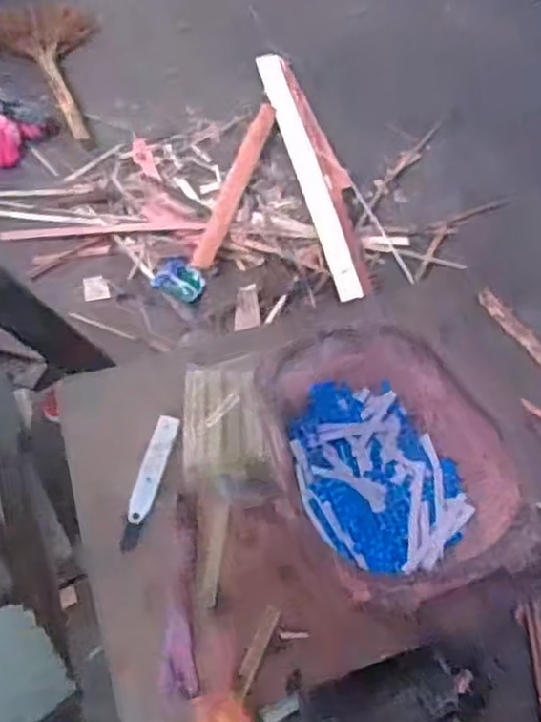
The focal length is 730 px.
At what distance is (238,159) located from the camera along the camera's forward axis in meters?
2.336

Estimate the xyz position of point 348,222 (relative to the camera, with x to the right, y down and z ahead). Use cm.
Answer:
(22.3, -39.4, 212.6)

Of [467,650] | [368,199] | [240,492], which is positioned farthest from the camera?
[368,199]

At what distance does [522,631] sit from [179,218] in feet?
4.643

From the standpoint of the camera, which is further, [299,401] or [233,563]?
[299,401]

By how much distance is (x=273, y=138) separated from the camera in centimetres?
237.8

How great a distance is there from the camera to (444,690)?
3.002 feet

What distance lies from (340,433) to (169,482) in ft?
0.657

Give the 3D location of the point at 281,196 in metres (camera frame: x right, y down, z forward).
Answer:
(0.034, -0.492, 2.242)

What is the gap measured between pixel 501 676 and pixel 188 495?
1005 mm

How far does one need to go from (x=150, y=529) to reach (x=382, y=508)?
248 millimetres

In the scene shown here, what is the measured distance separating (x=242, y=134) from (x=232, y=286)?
0.658 metres

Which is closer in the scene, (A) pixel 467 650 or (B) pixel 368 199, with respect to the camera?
(A) pixel 467 650

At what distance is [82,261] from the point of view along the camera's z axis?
2.032 meters

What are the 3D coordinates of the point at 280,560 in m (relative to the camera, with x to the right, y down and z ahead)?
(0.011, 0.208, 0.753)

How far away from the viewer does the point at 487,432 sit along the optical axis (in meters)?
0.760

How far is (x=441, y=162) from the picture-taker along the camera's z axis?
2387 millimetres

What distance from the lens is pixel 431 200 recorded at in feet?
7.572

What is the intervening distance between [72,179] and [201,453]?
1.672m

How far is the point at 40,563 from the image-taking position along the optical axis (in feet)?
3.736

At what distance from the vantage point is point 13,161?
7.476 feet

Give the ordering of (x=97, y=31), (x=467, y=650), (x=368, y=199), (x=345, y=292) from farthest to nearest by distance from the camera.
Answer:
(x=97, y=31), (x=368, y=199), (x=345, y=292), (x=467, y=650)

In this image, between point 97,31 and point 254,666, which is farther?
point 97,31
